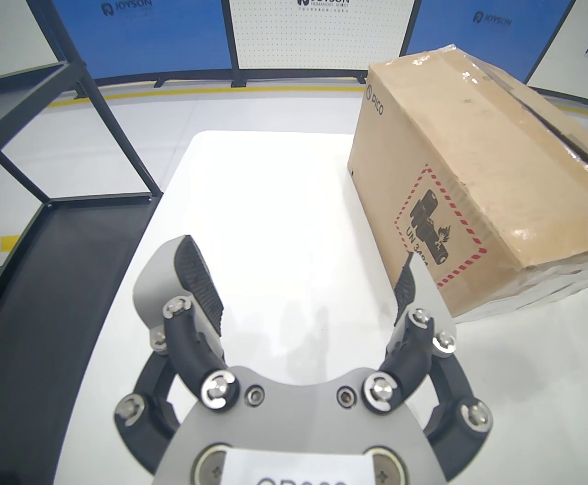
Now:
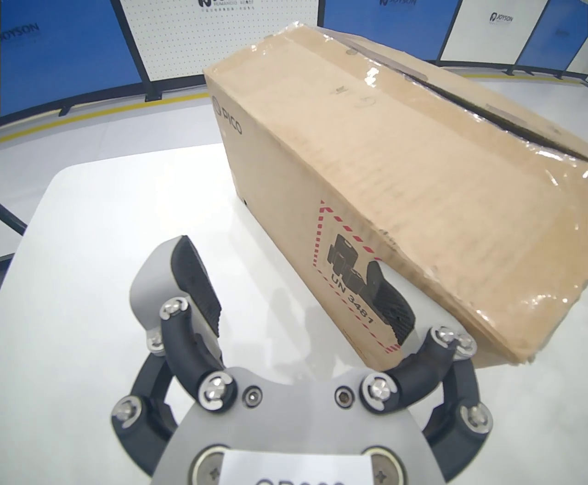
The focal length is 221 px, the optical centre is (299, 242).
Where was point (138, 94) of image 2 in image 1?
[226, 79]
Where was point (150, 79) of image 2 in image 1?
[240, 66]
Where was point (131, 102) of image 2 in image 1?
[218, 85]
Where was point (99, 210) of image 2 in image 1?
[234, 170]
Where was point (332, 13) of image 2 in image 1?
[423, 24]
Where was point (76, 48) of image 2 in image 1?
[182, 29]
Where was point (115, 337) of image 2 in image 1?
[252, 265]
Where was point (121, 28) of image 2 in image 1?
[225, 17]
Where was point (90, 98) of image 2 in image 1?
[185, 77]
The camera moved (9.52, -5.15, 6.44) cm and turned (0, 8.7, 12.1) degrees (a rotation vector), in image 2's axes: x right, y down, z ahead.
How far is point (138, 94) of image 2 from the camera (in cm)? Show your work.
Same point in image 1: (226, 79)
Lens distortion: too large to triangulate
Depth ≈ 173.1 cm
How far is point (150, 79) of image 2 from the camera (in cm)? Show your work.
Same point in image 1: (240, 66)
Lens distortion: too large to triangulate
Depth ≈ 168.2 cm
